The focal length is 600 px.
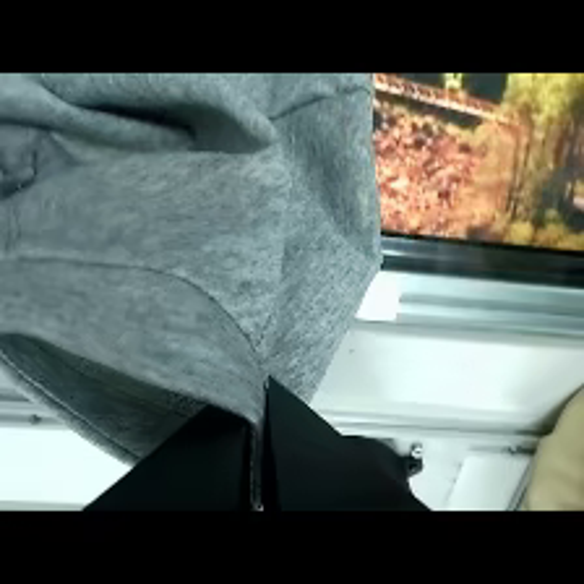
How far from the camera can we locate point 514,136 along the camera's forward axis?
1.176 feet

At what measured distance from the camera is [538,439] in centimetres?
46.2

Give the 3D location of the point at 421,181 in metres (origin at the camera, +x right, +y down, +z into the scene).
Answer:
(0.103, -0.088, 0.370)

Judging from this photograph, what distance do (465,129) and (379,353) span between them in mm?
160

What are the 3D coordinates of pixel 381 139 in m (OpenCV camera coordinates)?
(0.076, -0.109, 0.357)

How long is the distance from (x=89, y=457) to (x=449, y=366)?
0.930 feet

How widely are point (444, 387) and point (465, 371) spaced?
0.75 inches

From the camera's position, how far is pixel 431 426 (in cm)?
45.8

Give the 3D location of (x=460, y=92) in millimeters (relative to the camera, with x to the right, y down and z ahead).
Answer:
(118, -132, 344)

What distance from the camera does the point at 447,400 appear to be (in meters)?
0.451

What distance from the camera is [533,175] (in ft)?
1.216

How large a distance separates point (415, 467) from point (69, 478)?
0.890 feet

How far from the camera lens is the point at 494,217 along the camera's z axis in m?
0.384

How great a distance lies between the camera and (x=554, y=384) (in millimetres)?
444

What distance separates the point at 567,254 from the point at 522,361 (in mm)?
83

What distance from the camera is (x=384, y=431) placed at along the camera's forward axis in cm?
44.8

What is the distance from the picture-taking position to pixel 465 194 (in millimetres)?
376

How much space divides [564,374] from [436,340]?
0.102m
